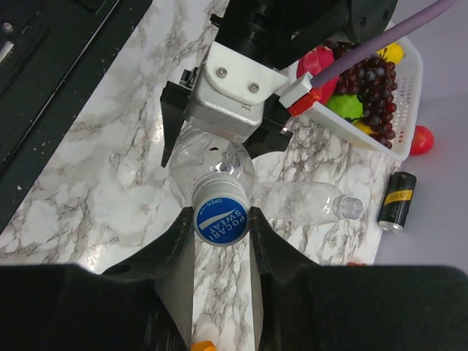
estimated width of the cap at pixel (220, 200): 0.026 m
the cap at pixel (220, 200) size along longest axis: 0.038 m
the bottle at pixel (304, 202) z distance from camera: 0.400 m
depth order the cap at pixel (220, 200) vs the green fruit - farther: the green fruit
range the cap at pixel (220, 200) to the green fruit at pixel (346, 106): 0.485 m
